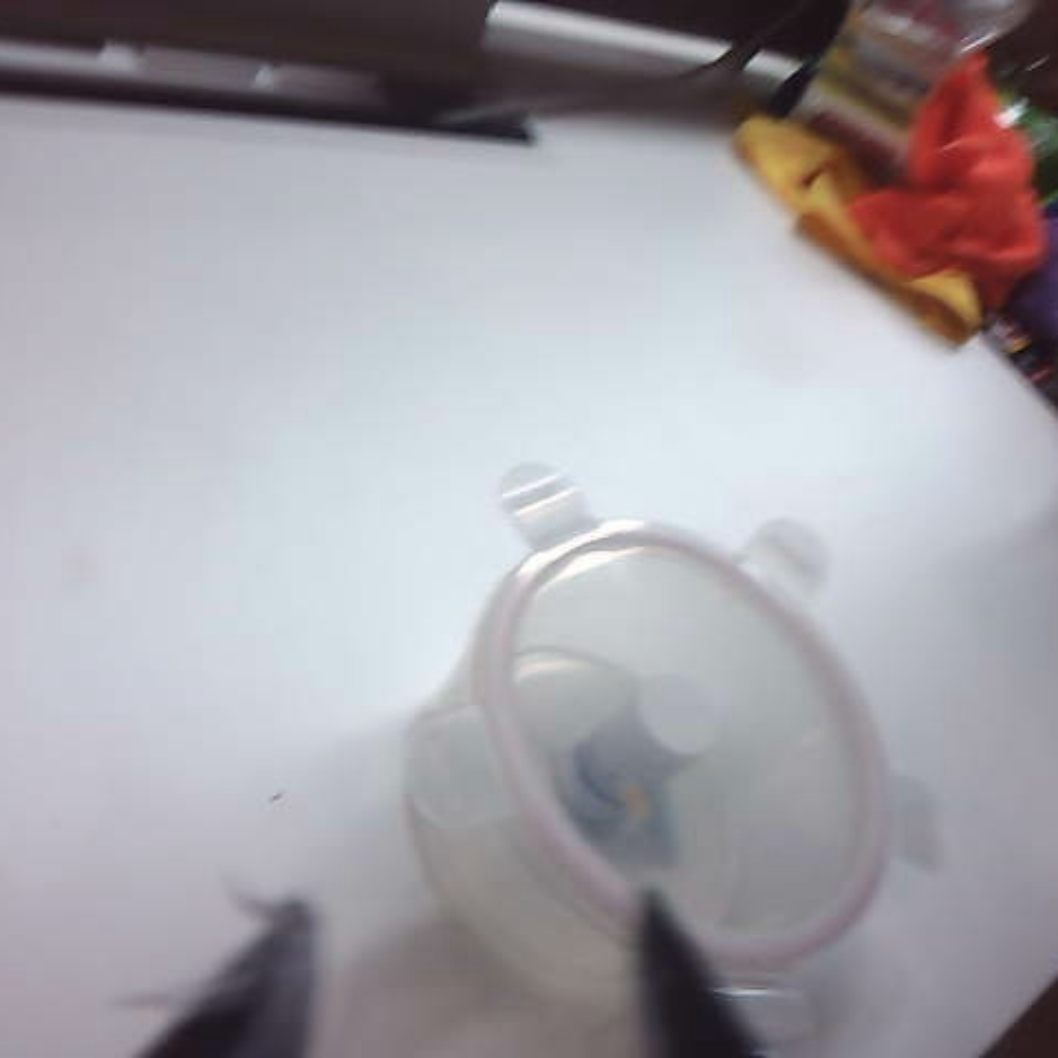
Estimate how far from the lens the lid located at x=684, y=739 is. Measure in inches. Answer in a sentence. In camera coordinates, the lid located at x=684, y=739 has a depth of 13.5 in.
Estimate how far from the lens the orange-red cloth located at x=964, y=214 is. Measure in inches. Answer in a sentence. In camera coordinates, the orange-red cloth located at x=964, y=214 has a depth of 31.8 in.
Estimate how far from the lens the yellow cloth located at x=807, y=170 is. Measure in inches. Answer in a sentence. In camera coordinates, the yellow cloth located at x=807, y=170 has a depth of 32.1 in.
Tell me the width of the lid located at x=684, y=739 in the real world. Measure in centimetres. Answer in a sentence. The lid located at x=684, y=739 is approximately 15.2 cm in width.
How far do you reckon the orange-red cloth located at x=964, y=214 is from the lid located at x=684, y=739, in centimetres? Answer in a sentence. The straight-line distance between the orange-red cloth located at x=964, y=214 and the lid located at x=684, y=739 is 63.2 cm.
